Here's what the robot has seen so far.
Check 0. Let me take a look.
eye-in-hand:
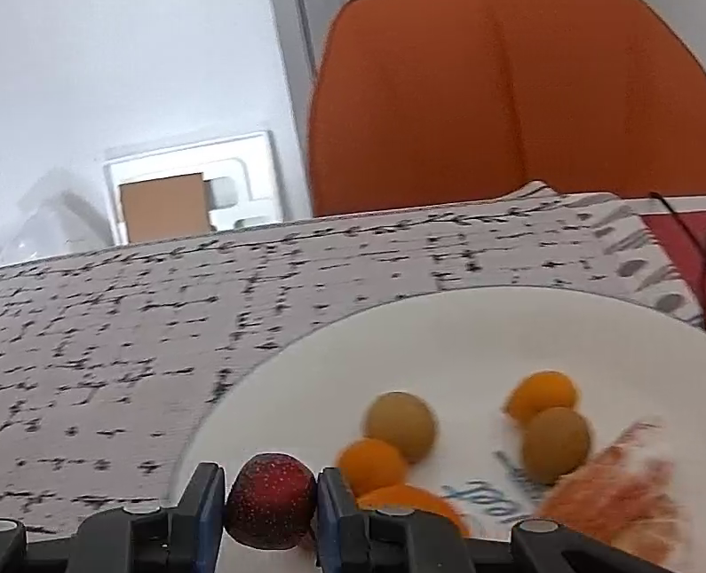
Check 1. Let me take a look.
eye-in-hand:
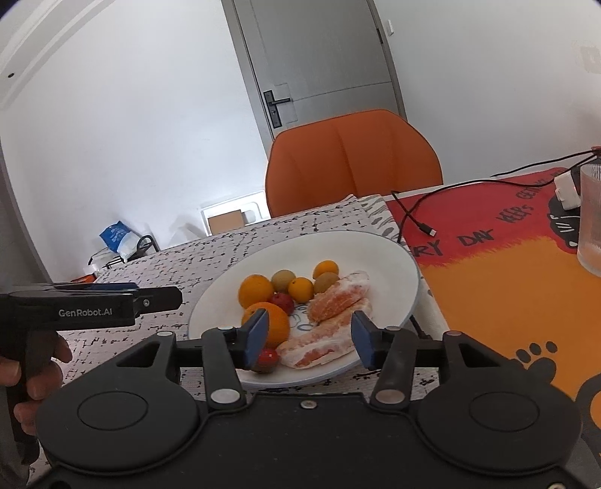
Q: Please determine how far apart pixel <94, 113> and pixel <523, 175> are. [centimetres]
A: Approx. 234.1 centimeters.
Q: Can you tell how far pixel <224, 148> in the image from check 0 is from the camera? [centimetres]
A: Approx. 163.4 centimeters.
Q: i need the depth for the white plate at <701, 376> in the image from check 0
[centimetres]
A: Approx. 21.6 centimeters.
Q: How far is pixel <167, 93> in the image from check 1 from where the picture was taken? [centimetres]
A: Approx. 140.0 centimeters.
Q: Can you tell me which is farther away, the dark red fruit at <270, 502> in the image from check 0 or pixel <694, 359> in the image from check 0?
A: Pixel <694, 359> in the image from check 0.
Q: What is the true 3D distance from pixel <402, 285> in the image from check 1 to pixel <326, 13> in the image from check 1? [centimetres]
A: Approx. 171.5 centimeters.
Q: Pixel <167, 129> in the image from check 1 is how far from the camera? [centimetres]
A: Approx. 150.5 centimeters.
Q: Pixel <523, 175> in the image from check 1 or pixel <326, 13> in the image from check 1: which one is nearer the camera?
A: Pixel <523, 175> in the image from check 1.
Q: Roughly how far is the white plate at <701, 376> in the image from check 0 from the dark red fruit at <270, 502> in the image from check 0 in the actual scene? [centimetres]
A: Approx. 17.3 centimeters.
